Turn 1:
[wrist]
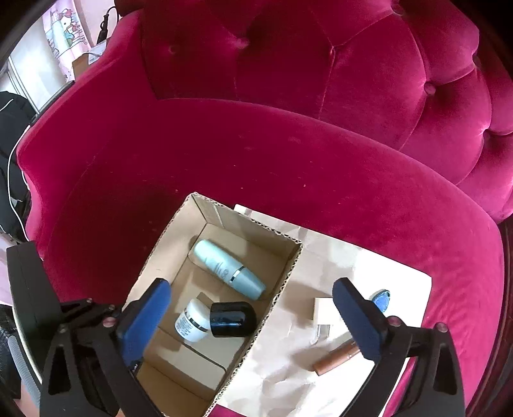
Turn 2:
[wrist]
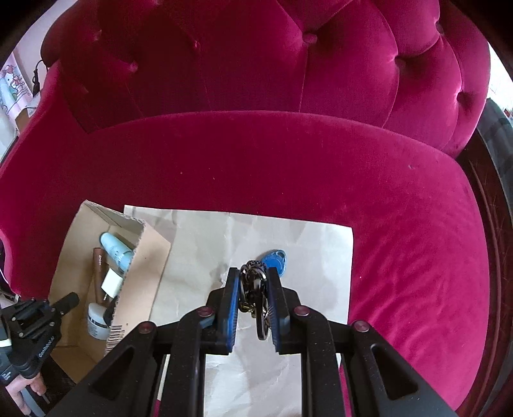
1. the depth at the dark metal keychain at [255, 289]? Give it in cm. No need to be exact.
The distance between the camera and the dark metal keychain at [255, 289] comes out to 11 centimetres.
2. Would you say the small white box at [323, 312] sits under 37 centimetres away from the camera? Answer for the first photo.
yes
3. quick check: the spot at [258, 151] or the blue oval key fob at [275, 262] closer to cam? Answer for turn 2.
Depth-wise, of the spot at [258, 151] and the blue oval key fob at [275, 262], the nearer is the blue oval key fob at [275, 262].
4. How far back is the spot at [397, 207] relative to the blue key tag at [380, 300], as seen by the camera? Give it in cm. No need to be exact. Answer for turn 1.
Relative to the camera, the spot at [397, 207] is deeper than the blue key tag at [380, 300] by 5 centimetres.
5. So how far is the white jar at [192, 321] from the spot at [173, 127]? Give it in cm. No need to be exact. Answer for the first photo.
The real-world distance between the white jar at [192, 321] and the spot at [173, 127] is approximately 34 centimetres.
